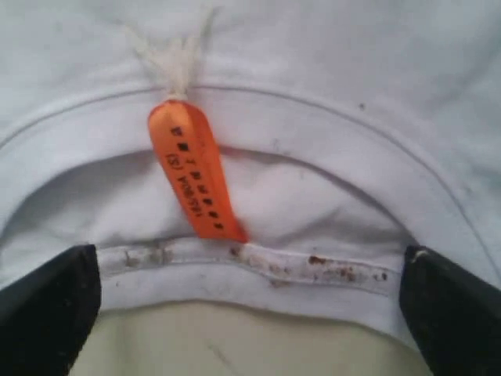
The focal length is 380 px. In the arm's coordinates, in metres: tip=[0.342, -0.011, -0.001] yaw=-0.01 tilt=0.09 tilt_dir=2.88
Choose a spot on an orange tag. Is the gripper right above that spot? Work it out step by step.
Orange tag: at (186, 150)
Going straight down, the gripper lands at: (257, 250)
Offset right in the picture ≈ -0.020 m
Offset up in the picture ≈ 0.039 m
Picture right, in the arm's axes = (cos(yaw), sin(yaw)) = (cos(-0.01), sin(-0.01)) = (1.000, -0.010)
Picture up, in the arm's axes = (-sin(yaw), cos(yaw)) = (0.010, 1.000)
Move = offset right × picture right + offset up × picture up = -0.020 × (1.000, -0.010) + 0.039 × (0.010, 1.000) = (-0.020, 0.039) m
New position = tip + move = (0.342, -0.011) + (-0.020, 0.039) = (0.322, 0.028) m
Distance to move = √((-0.020)² + 0.039²) = 0.044 m
Lined up (within 0.02 m)? 0.044 ≥ 0.02, so no
